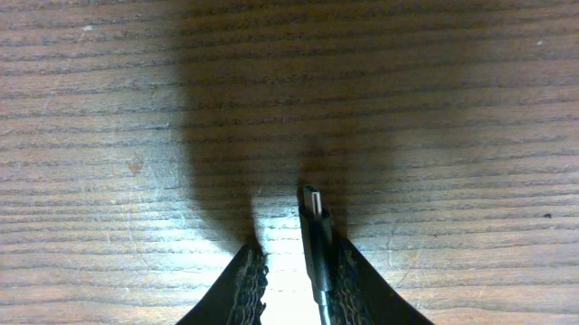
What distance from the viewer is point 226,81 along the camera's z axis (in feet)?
0.241

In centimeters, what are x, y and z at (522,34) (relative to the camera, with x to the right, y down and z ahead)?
(5.6, -3.0, 7.0)

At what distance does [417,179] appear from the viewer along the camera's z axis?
86mm

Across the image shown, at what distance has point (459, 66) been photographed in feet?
0.238

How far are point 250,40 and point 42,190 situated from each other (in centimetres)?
7.5

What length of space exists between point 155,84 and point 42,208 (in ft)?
0.182

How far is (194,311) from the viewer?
0.061 m

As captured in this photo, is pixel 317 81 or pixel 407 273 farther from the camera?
pixel 407 273

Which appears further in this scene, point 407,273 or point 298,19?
point 407,273

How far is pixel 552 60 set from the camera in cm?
7.2

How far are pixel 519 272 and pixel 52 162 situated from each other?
0.504 feet

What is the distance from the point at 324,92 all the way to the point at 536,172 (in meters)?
0.068

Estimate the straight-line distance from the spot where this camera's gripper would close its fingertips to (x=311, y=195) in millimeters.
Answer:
29

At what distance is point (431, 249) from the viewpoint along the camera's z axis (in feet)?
0.318

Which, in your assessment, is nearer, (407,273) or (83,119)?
(83,119)

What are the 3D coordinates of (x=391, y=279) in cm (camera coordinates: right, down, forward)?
(3.6, 4.1, 10.2)

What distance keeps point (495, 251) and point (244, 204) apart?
85 mm

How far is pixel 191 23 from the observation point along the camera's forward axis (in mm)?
68

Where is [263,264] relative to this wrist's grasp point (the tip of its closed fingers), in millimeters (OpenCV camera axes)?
(-8, 0, 4)

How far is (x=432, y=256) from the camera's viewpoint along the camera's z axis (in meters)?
0.098

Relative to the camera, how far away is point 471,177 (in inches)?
3.37

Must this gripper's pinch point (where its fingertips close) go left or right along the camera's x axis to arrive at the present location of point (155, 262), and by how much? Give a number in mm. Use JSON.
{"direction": "left", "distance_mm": 44}

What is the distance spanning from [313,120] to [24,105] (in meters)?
0.075

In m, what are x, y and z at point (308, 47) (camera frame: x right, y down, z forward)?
(0.005, -0.027, 0.070)
